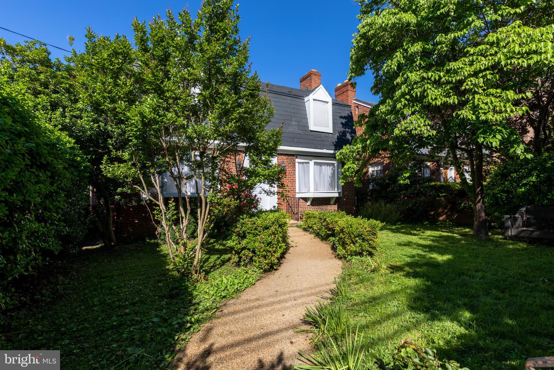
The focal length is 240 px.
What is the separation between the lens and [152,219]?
736 centimetres

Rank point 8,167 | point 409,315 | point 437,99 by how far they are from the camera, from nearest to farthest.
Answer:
point 8,167 < point 409,315 < point 437,99

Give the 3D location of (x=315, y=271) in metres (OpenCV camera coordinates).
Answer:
(0.82, 1.83, 5.05)

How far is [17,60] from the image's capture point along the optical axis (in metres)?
6.51

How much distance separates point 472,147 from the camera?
8.99m

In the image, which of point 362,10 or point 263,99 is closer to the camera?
point 263,99

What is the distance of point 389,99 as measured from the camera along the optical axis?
24.2 feet

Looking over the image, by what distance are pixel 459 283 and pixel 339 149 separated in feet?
28.8

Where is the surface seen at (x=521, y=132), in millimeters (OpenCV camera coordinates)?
(9394, -2018, 9164)

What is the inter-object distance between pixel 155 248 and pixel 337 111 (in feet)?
35.4

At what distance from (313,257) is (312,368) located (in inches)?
150

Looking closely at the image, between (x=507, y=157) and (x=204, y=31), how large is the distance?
35.0 feet

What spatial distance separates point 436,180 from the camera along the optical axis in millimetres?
15688

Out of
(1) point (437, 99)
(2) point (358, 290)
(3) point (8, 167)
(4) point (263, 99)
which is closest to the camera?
(3) point (8, 167)

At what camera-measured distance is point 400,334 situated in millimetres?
2742

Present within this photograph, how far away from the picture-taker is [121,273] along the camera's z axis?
5.18 m

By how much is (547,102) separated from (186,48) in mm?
11125

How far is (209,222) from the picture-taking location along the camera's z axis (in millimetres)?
4816

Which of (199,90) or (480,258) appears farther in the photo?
(480,258)

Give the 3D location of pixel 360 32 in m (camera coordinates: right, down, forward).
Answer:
(2.75, -5.02, 7.85)

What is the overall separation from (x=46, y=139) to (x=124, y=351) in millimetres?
3319

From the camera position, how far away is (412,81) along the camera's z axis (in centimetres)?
645

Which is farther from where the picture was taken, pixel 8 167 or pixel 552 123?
pixel 552 123
